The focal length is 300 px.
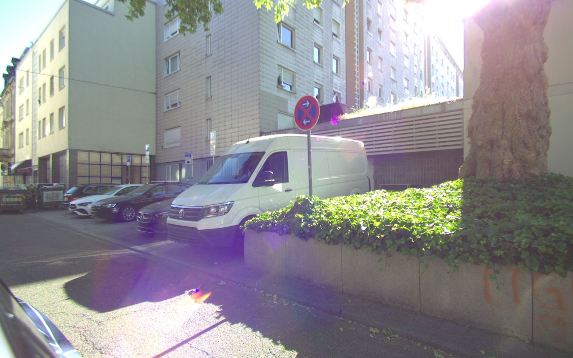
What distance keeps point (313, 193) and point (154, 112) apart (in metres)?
21.2

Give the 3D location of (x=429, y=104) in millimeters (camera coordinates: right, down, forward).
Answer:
(5438, -2626, 10999)

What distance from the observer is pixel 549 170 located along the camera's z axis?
5.77m

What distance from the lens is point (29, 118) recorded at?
1097 inches

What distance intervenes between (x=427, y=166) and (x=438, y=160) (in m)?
0.47

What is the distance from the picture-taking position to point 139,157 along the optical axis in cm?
2385

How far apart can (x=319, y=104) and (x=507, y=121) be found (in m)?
3.87

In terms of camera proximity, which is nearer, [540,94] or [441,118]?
[540,94]

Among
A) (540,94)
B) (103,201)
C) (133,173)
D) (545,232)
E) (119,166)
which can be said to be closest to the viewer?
(545,232)

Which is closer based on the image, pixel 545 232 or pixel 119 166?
pixel 545 232

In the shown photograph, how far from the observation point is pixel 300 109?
5.22 meters

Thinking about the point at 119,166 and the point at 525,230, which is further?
the point at 119,166

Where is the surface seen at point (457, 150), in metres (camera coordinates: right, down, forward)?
(6.63, -1.00, 11.26)

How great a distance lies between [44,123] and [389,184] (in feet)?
90.6

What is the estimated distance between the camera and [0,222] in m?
12.3

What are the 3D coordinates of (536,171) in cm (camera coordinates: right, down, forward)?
(473, -12, 554)

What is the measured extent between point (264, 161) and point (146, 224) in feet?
12.5

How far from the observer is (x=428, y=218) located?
356 cm

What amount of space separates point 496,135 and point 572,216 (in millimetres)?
3017

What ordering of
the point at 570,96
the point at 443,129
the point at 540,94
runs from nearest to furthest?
the point at 540,94
the point at 570,96
the point at 443,129

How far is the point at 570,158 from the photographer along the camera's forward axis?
8.59 metres

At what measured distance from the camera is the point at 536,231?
2836 mm

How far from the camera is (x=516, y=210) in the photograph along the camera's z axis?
12.3 feet
